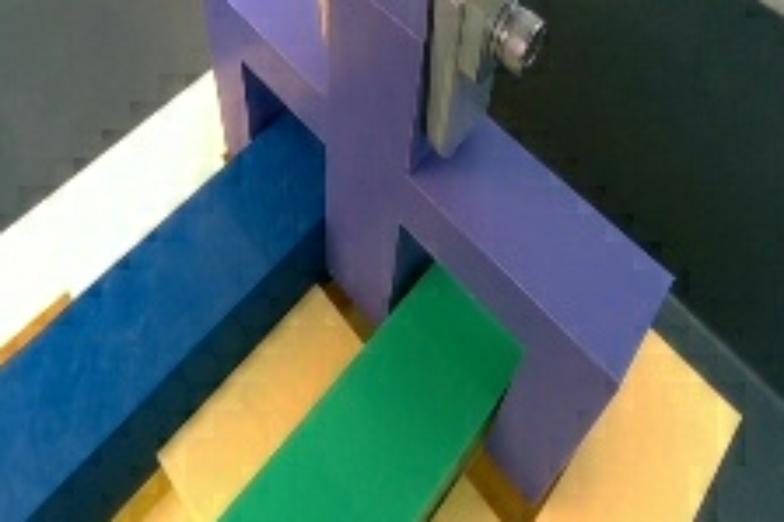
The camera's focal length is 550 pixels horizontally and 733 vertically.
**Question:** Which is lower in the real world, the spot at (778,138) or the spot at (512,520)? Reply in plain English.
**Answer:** It's the spot at (512,520).

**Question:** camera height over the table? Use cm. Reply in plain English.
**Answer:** The camera is at 23.8 cm.

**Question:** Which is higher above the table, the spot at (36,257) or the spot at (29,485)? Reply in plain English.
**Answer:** The spot at (29,485) is higher.

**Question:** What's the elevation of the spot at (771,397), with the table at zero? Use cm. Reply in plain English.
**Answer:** It's 0.0 cm up.

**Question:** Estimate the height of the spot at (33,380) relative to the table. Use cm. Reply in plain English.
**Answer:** Its height is 8.1 cm.

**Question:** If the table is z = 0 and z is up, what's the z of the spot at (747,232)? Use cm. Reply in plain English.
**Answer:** It's 4.0 cm up.

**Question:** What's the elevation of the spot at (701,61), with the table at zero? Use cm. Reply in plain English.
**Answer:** Its height is 7.7 cm.

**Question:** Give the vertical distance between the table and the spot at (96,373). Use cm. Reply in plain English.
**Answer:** Its height is 8.1 cm.

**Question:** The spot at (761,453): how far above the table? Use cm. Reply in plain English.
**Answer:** It's 0.0 cm up.

